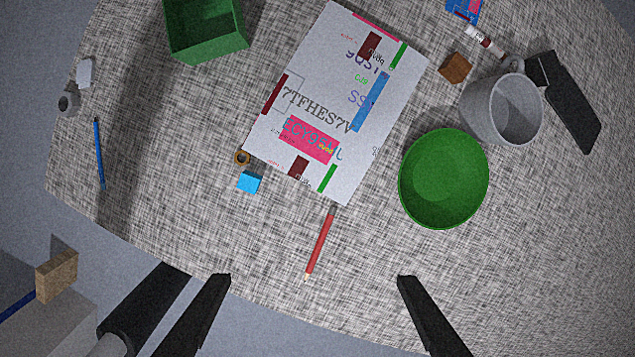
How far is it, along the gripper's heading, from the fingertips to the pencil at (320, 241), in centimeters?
Close to 26.9cm.

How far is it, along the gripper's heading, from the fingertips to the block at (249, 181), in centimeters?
Close to 25.4cm.

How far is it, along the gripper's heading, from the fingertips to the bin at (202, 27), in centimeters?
Close to 28.1cm.

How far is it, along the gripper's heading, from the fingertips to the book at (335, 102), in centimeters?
Close to 26.8cm.

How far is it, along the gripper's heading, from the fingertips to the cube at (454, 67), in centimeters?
Close to 26.1cm.

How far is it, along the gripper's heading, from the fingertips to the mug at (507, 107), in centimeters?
Close to 28.7cm.

